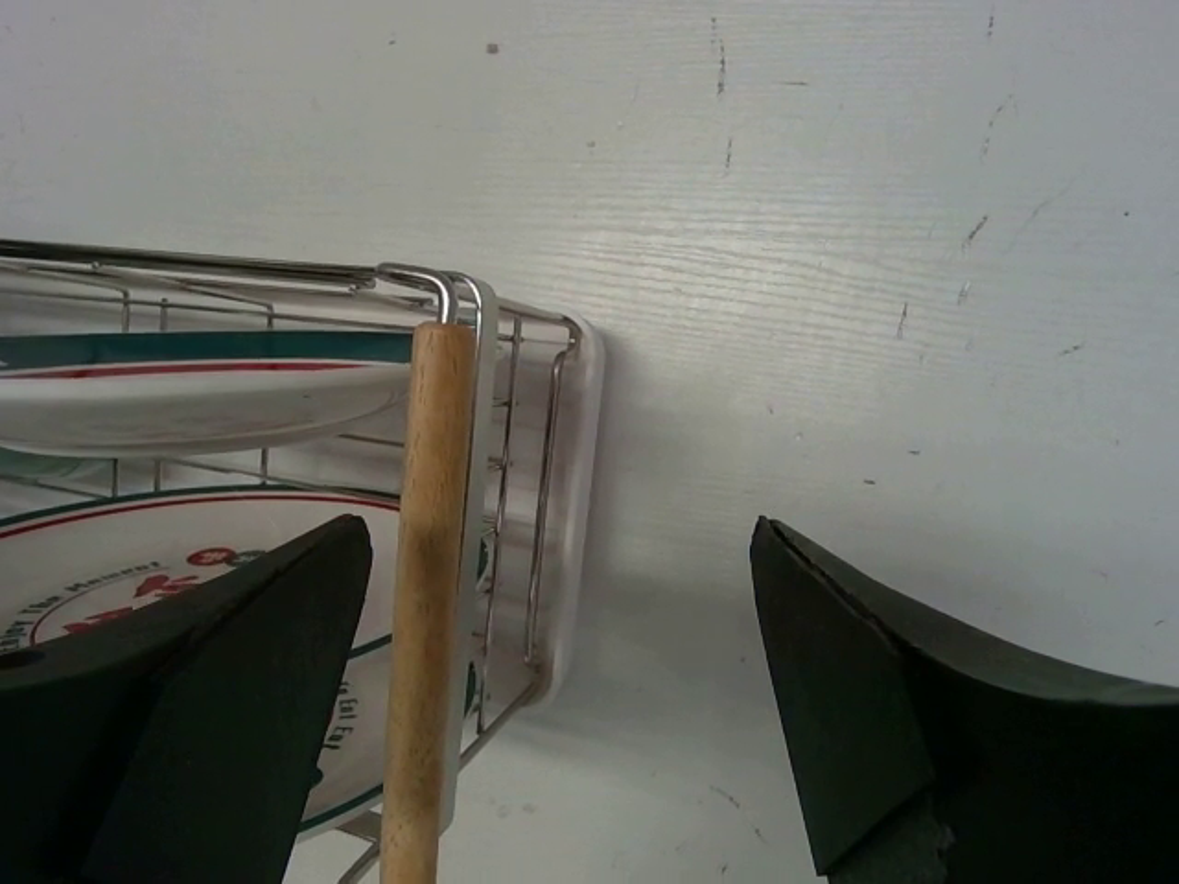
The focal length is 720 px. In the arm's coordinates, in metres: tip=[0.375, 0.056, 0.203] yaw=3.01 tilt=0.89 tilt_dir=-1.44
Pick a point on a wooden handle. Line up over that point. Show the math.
Wooden handle: pixel (428, 590)
Going straight down, the gripper lands at: (701, 474)
Gap right in the picture ≈ -0.037 m
Gap up in the picture ≈ -0.017 m
Picture right, in the arm's axes = (cos(yaw), sin(yaw)) = (cos(3.01), sin(3.01)) = (-0.991, 0.131)
Picture up, in the arm's axes = (-sin(yaw), cos(yaw)) = (-0.131, -0.991)
Move = gap right × picture right + gap up × picture up = -0.037 × (-0.991, 0.131) + (-0.017) × (-0.131, -0.991) = (0.039, 0.012) m
New position = tip + move = (0.375, 0.056) + (0.039, 0.012) = (0.414, 0.068) m
Distance to move = √(0.039² + 0.012²) = 0.041 m
Already lined up (within 0.02 m)? 0.041 ≥ 0.02, so no
